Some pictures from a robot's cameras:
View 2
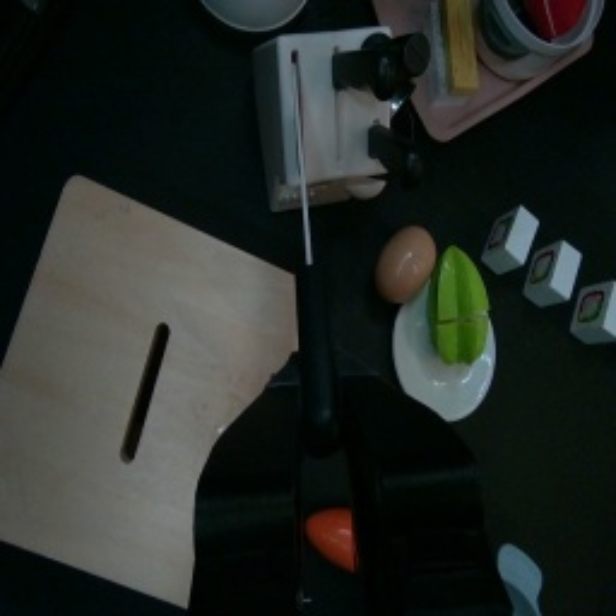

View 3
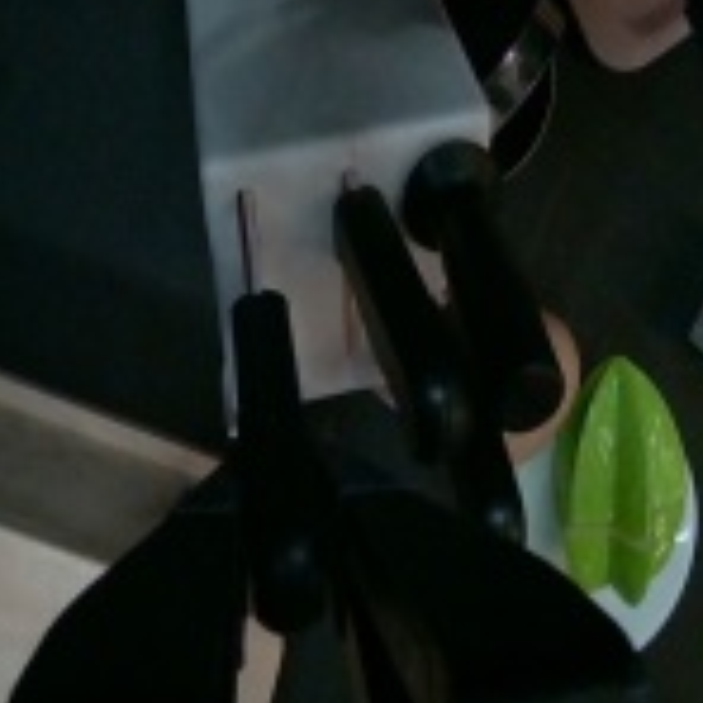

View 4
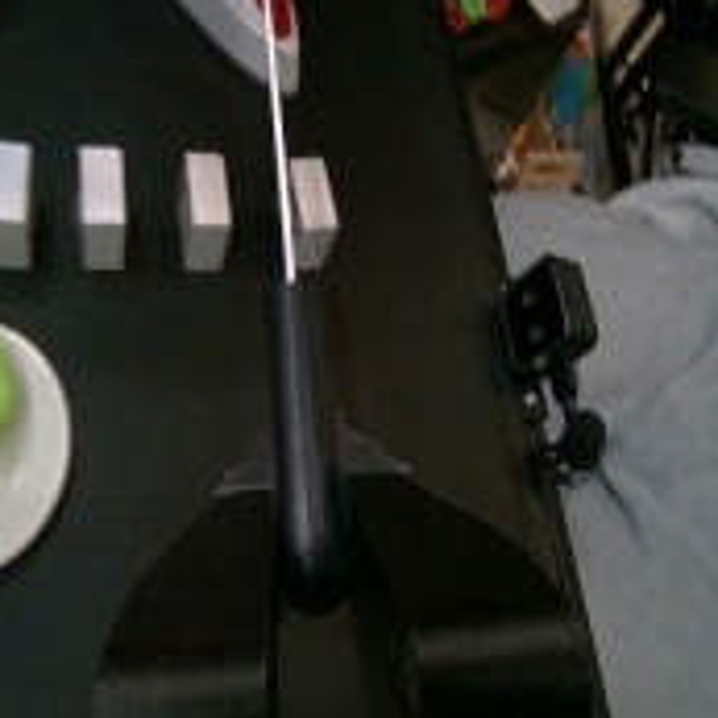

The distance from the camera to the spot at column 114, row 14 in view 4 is 0.407m.
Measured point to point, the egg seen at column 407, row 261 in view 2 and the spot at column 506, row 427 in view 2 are 0.159m apart.
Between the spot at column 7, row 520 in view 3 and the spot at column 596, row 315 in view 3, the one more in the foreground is the spot at column 7, row 520 in view 3.
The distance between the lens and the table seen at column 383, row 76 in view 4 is 0.469m.
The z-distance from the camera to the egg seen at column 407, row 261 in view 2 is 0.314m.
